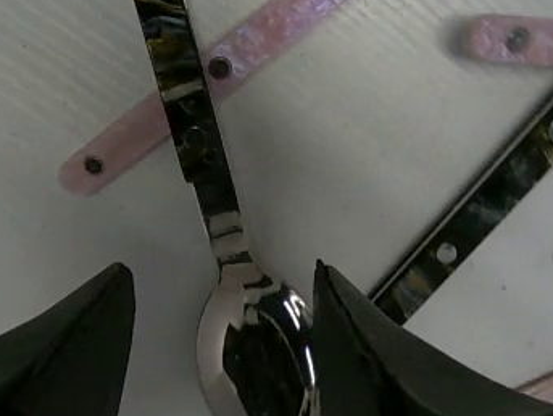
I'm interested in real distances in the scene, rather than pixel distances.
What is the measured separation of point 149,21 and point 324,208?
75 millimetres

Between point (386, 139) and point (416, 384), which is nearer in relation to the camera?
point (416, 384)

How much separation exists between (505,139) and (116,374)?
0.426ft

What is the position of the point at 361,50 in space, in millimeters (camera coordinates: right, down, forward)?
(24, -44, 180)

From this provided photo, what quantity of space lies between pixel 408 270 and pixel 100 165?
98 mm

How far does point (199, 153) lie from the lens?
17.8cm

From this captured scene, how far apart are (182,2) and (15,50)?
0.167 feet

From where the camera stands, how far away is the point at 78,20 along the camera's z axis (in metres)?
0.17

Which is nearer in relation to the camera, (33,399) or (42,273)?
(33,399)

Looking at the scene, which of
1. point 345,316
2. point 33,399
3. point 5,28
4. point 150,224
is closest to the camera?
point 33,399

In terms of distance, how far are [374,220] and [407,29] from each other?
0.186ft

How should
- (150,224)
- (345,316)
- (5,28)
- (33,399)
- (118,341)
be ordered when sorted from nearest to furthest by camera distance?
(33,399)
(345,316)
(118,341)
(5,28)
(150,224)

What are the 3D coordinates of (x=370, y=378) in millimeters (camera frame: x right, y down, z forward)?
(13, 23, 87)

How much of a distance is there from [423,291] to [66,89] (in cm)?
12.2

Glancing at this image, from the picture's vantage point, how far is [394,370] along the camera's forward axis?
0.09 meters

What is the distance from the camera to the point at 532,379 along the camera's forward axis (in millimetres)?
217

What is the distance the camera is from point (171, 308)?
0.20 meters

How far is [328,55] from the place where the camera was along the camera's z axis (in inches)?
7.07

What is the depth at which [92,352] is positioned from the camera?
4.30 inches

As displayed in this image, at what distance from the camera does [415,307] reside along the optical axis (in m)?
0.20

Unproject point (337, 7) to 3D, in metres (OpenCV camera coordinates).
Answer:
(0.017, -0.055, 0.175)

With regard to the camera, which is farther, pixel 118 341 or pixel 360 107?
pixel 360 107

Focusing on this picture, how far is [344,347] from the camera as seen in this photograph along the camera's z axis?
105 mm
